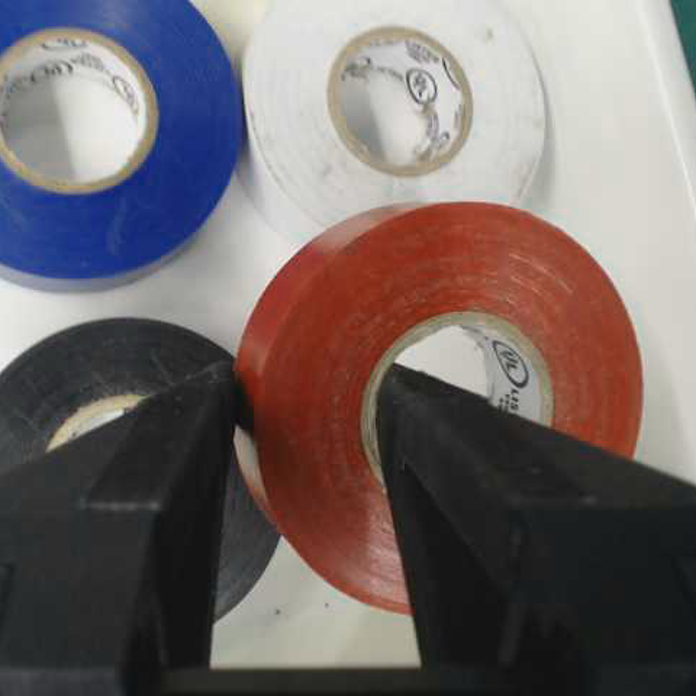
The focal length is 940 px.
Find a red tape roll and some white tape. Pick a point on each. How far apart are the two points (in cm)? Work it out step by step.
Red tape roll: pixel (390, 276), depth: about 13.7 cm
White tape: pixel (380, 102), depth: about 23.2 cm
Difference across the image: about 5.3 cm
Depth difference = 23.2 - 13.7 = 9.5 cm
Total distance = sqrt(difference across the image^2 + depth difference^2) = sqrt(5.3^2 + 9.5^2) = 10.9 cm
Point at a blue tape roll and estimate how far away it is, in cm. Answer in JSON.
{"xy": [32, 231], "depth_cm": 19.9}
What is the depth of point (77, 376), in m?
0.200
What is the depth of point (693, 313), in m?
0.237
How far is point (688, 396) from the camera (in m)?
0.232
